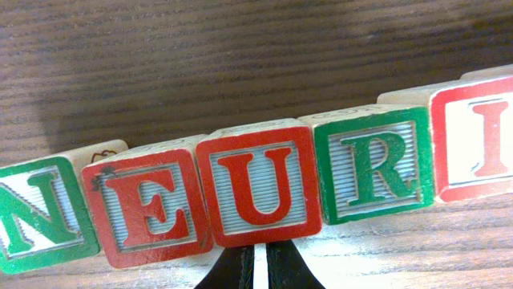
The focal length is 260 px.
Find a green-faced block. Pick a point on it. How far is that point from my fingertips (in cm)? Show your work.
Where the fingertips would meet: pixel (255, 237), depth ≈ 9.5 cm
Green-faced block: pixel (373, 140), depth ≈ 6.7 cm
Ahead = object depth - fingertip depth = 6.7 - 9.5 = -2.8 cm
Right of the fingertips ≈ 3.0 cm
Down from the fingertips ≈ -3.5 cm
Total distance = √(ahead² + right² + down²) = √((-2.8)² + 3.0² + (-3.5)²) = 5.4 cm
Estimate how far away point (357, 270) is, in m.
0.106
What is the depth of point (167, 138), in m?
0.097
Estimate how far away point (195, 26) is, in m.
0.090
